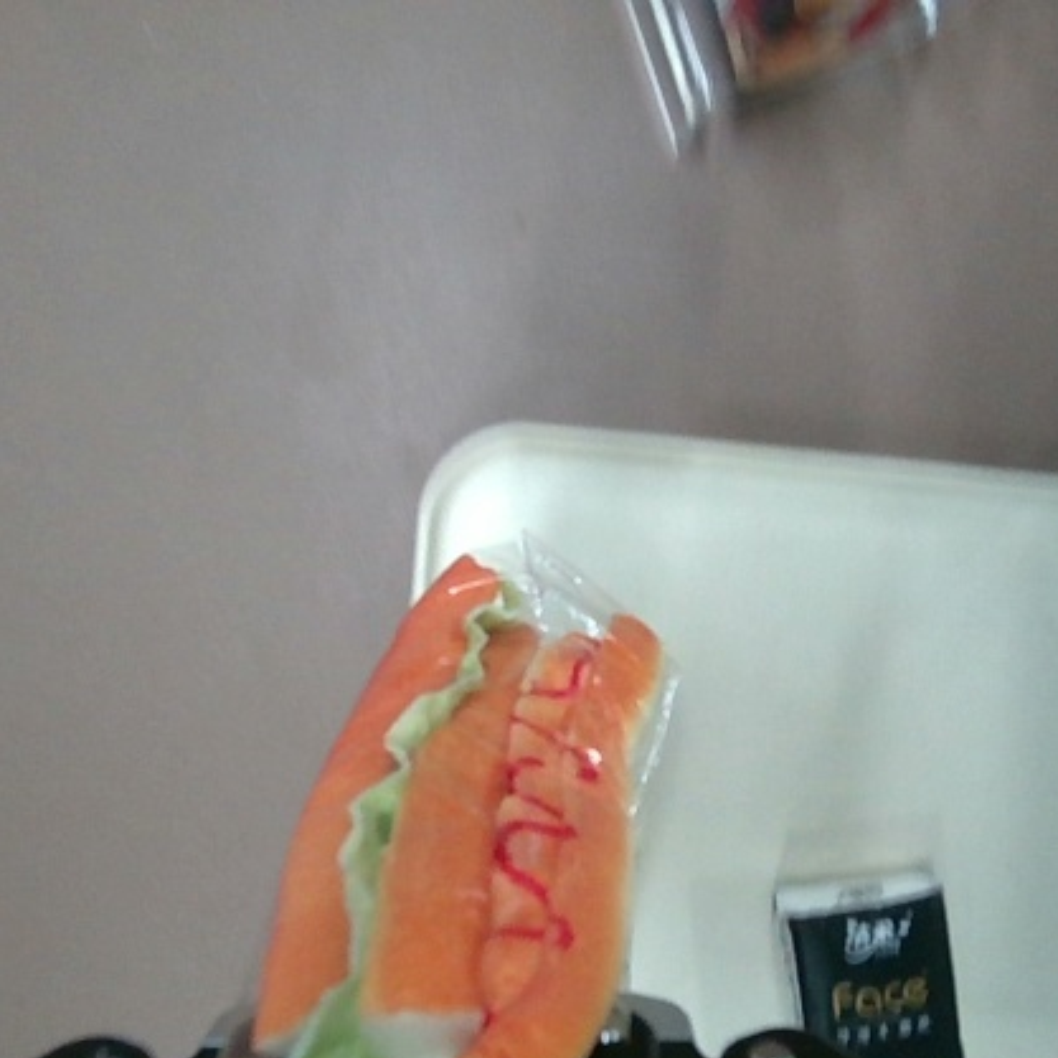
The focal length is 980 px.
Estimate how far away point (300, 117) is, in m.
0.314
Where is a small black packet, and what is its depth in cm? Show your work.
Location: (871, 983)
Edge pixels: (797, 996), (952, 974)
Size in the image = √((952 - 797)² + (996 - 974)²) = 157 px
Real size ≈ 5.2 cm
Depth = focal length · real size / size in the image = 980 · 5.2 / 157 = 32.5 cm
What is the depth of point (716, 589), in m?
0.331
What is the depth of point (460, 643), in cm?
14.0
